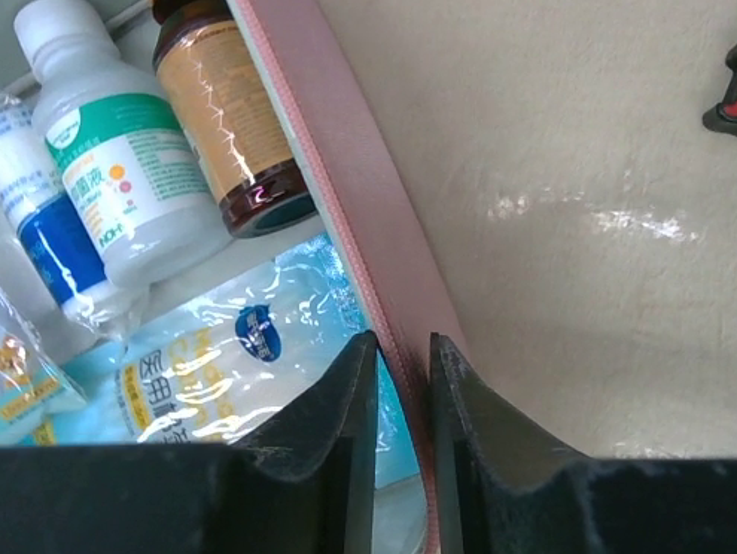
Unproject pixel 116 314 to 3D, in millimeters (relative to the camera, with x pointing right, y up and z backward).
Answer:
(-89, -13, -213)

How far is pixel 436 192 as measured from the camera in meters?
0.216

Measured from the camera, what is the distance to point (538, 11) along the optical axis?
200 millimetres

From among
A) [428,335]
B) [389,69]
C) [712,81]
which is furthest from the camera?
[389,69]

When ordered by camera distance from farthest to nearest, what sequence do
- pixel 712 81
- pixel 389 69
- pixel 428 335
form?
1. pixel 389 69
2. pixel 712 81
3. pixel 428 335

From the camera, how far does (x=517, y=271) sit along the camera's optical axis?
0.209m

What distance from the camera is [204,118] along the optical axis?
0.181m

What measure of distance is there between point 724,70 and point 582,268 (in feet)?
0.262

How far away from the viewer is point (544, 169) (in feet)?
0.668

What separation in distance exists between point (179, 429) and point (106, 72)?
12.7 centimetres

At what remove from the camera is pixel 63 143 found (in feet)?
0.634

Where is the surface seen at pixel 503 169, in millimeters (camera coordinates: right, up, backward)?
(49, 39, -208)

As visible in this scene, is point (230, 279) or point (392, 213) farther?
point (230, 279)

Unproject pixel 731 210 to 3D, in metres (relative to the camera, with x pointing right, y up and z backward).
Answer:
(0.122, 0.022, -0.187)

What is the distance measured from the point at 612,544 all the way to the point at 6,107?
247 millimetres

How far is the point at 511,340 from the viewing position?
21.1 centimetres

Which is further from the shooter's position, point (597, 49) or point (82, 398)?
point (82, 398)

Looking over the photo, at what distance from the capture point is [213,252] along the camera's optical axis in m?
0.212

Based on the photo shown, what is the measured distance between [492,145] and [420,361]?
100 mm

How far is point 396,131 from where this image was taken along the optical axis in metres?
0.218

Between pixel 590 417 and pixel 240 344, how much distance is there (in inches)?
5.08

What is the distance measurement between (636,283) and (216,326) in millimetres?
151

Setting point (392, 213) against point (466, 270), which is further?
point (466, 270)
